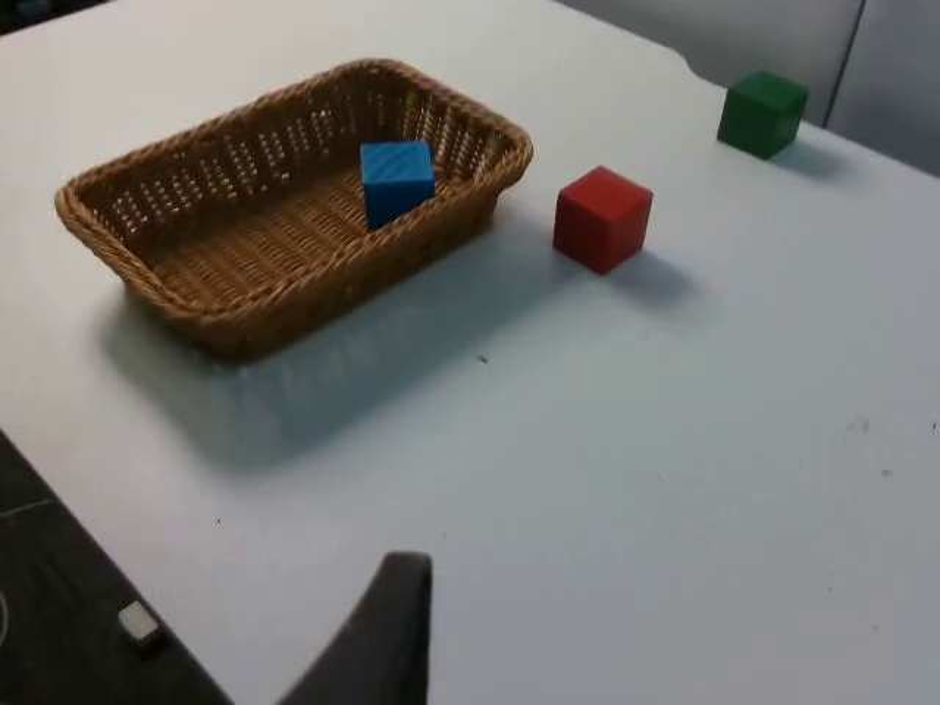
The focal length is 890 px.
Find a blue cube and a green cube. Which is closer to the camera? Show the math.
Blue cube: pixel (397, 168), depth ~ 62.7 cm
Green cube: pixel (765, 106), depth ~ 73.1 cm
Compare the depths: 62.7 < 73.1
Closer: blue cube
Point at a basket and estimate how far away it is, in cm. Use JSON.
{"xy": [229, 223], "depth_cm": 67.1}
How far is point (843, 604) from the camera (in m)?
0.464
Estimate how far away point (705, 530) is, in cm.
49.4
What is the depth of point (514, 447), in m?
0.534
